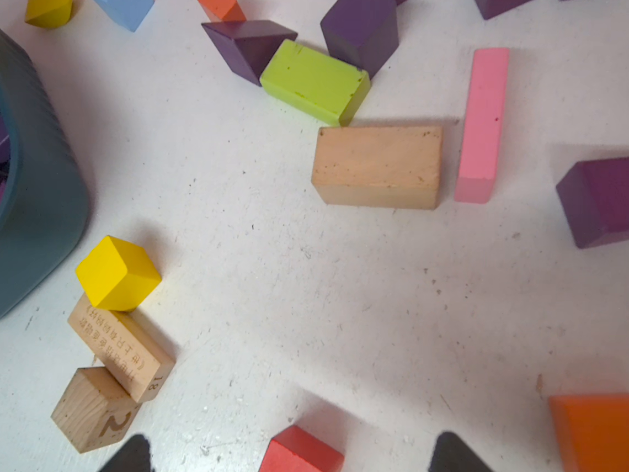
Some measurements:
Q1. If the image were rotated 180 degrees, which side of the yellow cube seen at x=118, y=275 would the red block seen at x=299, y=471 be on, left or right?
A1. left

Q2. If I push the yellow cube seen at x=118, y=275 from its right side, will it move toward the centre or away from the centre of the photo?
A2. away from the centre

